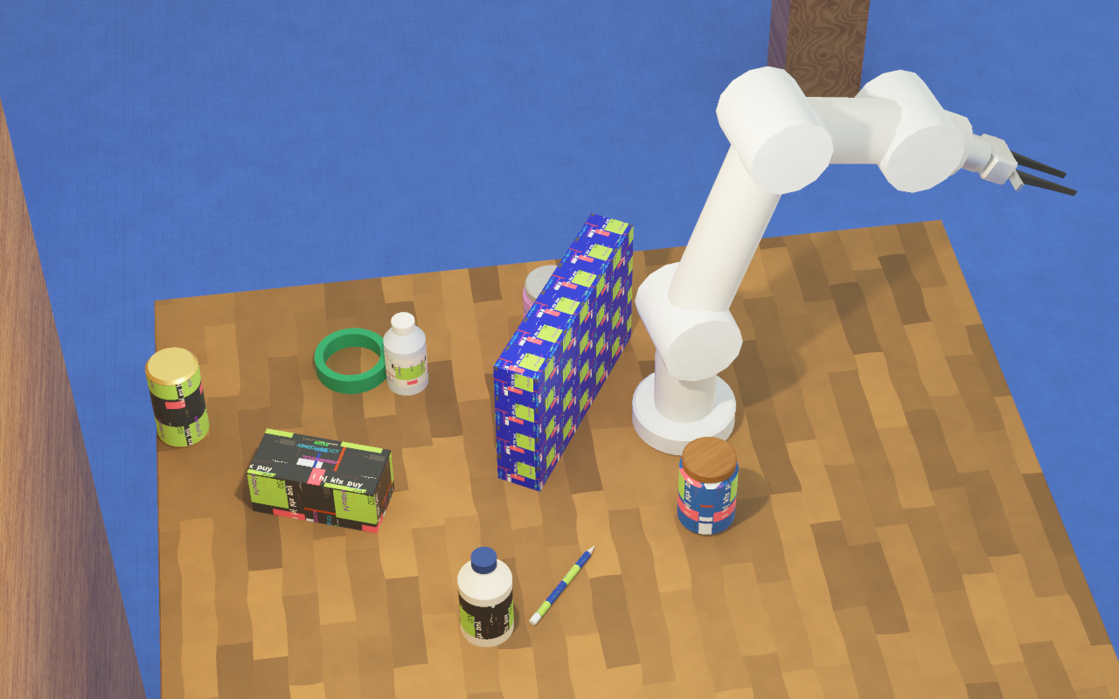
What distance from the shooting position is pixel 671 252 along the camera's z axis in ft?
9.852

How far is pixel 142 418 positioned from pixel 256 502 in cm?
146.6

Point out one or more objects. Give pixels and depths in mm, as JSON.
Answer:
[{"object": "bottle", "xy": [485, 598], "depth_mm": 2462}, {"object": "box", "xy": [321, 480], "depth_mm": 2612}]

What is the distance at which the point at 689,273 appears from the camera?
2577 mm

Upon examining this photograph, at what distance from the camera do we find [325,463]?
8.633 ft

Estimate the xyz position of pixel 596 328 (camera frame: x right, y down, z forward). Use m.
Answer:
(0.047, -0.026, 2.720)

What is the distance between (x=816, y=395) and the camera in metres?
2.807

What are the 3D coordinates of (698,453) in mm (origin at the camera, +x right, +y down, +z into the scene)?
(166, 125, 2589)

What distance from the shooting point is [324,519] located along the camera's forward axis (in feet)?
8.701

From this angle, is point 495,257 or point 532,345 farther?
point 495,257

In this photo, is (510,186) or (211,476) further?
(510,186)

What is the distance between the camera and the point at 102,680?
3056 mm

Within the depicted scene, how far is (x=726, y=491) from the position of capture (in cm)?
258.9

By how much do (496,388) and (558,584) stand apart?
247mm

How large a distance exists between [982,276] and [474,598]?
2132mm

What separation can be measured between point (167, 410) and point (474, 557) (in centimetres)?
49.0

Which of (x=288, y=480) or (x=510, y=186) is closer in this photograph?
(x=288, y=480)

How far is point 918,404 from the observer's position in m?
2.794
